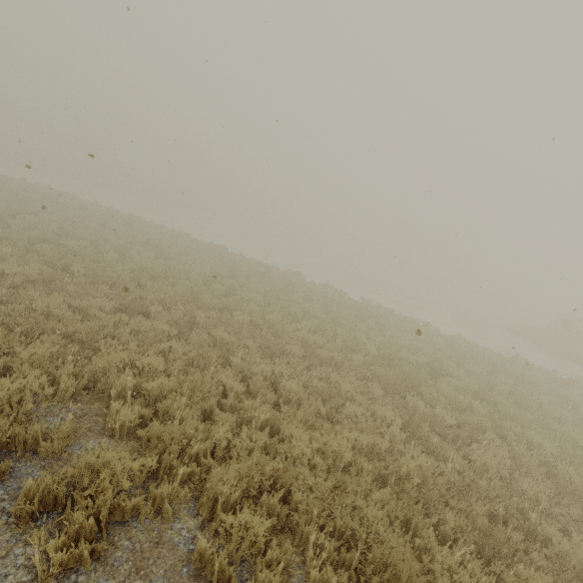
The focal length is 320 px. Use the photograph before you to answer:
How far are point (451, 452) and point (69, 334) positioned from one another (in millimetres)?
7607

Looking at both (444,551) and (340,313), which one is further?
(340,313)

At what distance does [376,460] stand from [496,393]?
6.48m

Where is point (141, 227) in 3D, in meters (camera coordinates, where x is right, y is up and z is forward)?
(-10.29, 4.43, 22.28)

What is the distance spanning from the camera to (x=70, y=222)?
654 inches

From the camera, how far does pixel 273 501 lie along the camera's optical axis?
13.5 feet

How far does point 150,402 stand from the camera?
19.0ft

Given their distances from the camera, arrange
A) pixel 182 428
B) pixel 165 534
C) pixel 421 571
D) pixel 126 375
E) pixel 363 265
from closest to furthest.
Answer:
pixel 165 534 → pixel 421 571 → pixel 182 428 → pixel 126 375 → pixel 363 265

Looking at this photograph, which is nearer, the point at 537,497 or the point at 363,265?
the point at 537,497

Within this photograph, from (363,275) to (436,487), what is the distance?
111 feet

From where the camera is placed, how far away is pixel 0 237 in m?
11.9

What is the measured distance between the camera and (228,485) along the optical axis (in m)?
4.00

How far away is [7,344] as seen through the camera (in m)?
5.67

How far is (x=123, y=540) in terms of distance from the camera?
3.38 meters

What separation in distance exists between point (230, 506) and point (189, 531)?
517mm

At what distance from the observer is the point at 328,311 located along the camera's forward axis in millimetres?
13876

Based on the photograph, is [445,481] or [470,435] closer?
[445,481]

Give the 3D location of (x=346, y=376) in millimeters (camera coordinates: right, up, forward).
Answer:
(1389, -2119, 7908)

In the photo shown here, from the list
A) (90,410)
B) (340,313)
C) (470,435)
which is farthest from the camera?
(340,313)

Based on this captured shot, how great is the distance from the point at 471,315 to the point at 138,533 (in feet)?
105

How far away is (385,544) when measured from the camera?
3.55 metres
